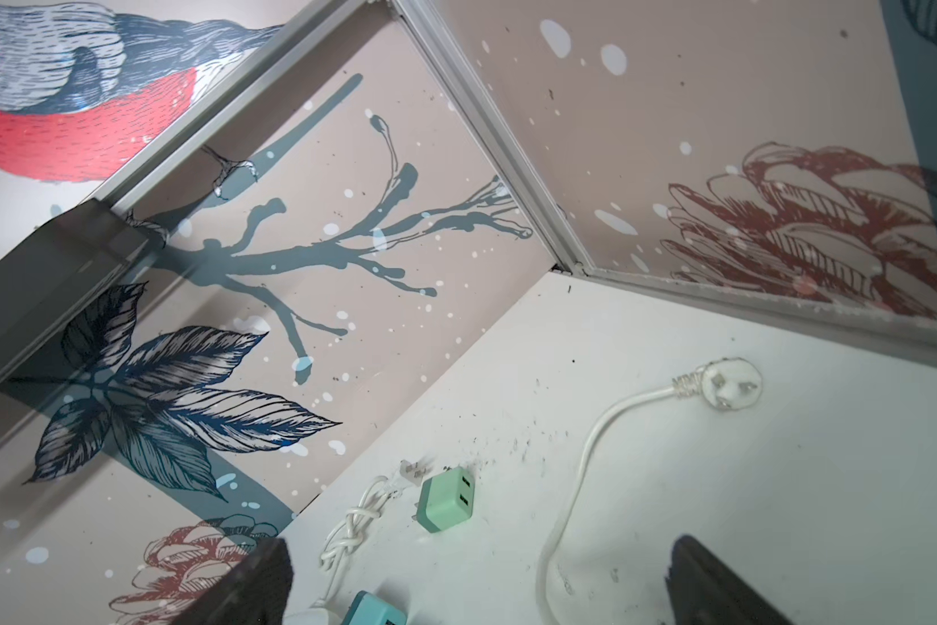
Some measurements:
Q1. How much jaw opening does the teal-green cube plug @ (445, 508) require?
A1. 5.4 centimeters

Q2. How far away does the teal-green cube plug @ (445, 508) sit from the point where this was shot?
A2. 33.1 centimeters

